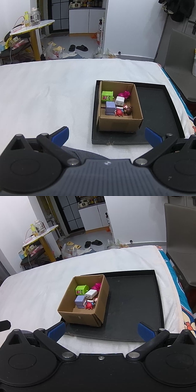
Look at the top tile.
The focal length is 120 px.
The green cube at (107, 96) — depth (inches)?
It's roughly 20.8 in from the lens.
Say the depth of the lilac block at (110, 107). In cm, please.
The camera is 48.4 cm from the lilac block at (110, 107).
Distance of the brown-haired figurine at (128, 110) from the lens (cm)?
The camera is 50.3 cm from the brown-haired figurine at (128, 110).
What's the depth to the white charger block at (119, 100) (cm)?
The depth is 50.5 cm.
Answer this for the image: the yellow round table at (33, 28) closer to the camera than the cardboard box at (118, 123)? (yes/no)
No
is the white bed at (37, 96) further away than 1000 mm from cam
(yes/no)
No
